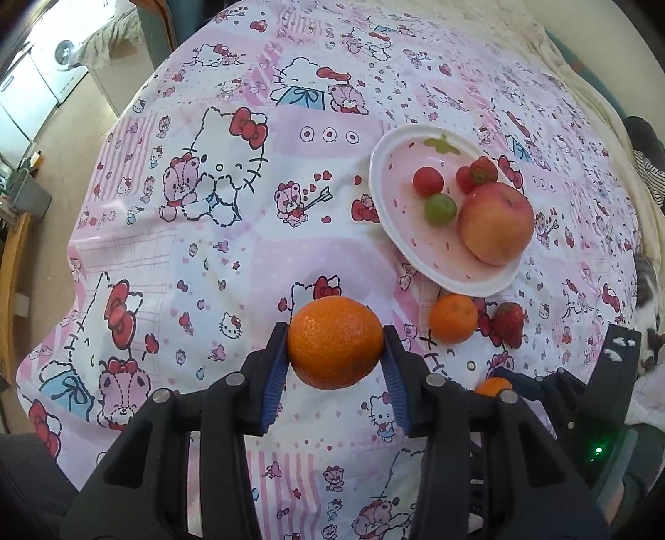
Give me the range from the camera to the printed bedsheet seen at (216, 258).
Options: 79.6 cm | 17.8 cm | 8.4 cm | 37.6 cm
17.8 cm
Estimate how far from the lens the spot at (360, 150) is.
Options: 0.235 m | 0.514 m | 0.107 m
0.235 m
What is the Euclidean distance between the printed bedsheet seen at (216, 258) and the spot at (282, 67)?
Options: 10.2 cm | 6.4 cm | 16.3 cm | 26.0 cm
26.0 cm
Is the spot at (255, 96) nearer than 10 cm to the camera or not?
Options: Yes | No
No
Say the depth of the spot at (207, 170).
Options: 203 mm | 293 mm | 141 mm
203 mm
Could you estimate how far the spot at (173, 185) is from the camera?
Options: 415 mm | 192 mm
192 mm
